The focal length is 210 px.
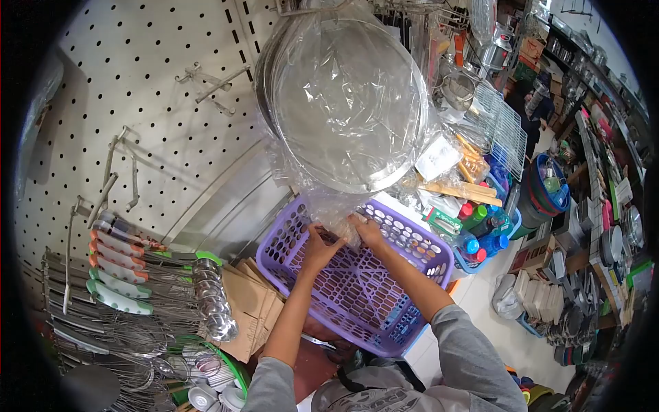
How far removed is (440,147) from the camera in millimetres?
679

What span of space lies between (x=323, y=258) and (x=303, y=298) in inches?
4.30

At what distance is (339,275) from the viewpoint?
0.604 meters

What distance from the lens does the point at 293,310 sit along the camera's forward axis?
0.395 metres

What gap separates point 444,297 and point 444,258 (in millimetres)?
142

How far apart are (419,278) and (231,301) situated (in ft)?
1.410

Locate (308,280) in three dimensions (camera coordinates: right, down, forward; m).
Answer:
(-0.066, 0.162, 0.448)

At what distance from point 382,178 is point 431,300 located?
0.258 metres

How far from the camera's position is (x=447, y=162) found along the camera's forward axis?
62.7 cm

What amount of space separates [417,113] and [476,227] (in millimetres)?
589

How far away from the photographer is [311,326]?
536mm

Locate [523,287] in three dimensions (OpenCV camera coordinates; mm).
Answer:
(1293, 560, 958)

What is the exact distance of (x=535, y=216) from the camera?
82.6 centimetres

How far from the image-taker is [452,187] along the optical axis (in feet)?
2.046

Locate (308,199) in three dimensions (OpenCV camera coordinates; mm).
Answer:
(-42, -11, 298)

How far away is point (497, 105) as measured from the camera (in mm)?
756

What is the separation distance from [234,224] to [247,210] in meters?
0.051

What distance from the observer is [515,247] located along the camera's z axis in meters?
1.324
